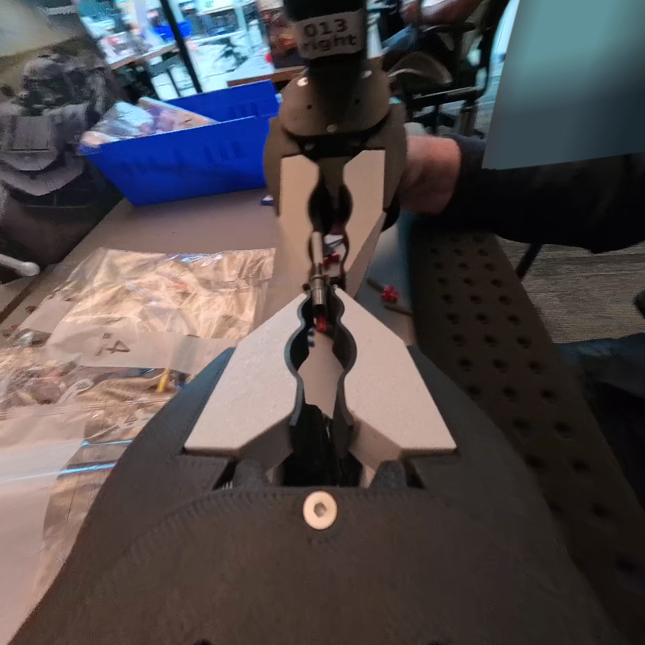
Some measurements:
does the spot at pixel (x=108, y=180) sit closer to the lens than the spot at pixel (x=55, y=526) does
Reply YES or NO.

NO

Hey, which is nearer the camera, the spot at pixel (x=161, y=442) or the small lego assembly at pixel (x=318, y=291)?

the spot at pixel (x=161, y=442)

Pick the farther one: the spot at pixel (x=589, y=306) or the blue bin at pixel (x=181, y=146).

the spot at pixel (x=589, y=306)

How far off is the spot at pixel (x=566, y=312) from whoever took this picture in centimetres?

104 centimeters

